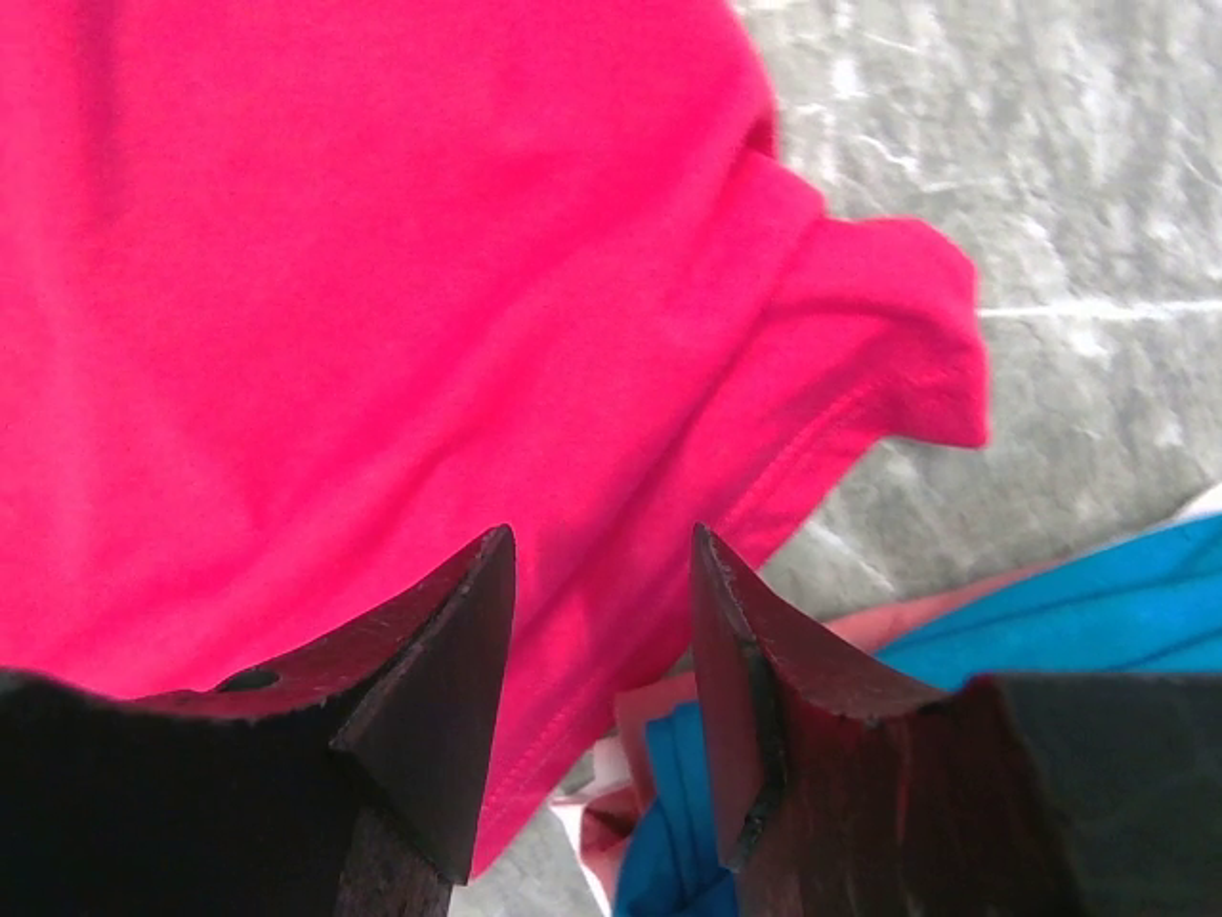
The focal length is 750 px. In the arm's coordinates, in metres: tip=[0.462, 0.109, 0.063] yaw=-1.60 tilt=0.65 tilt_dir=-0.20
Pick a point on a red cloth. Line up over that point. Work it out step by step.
Red cloth: pixel (375, 281)
Going straight down, the gripper lands at: (591, 516)
Offset right in the picture ≈ -0.047 m
Offset up in the picture ≈ 0.051 m
Picture right, in the arm's axes = (cos(yaw), sin(yaw)) = (cos(-1.60), sin(-1.60)) = (-0.029, -1.000)
Picture up, in the arm's axes = (-sin(yaw), cos(yaw)) = (1.000, -0.029)
Move = offset right × picture right + offset up × picture up = -0.047 × (-0.029, -1.000) + 0.051 × (1.000, -0.029) = (0.052, 0.046) m
Goal = tip + move = (0.462, 0.109) + (0.052, 0.046) = (0.514, 0.155) m
Distance to move = √(0.052² + 0.046²) = 0.069 m
Lined up to begin with (within 0.02 m)? 0.069 ≥ 0.02, so no
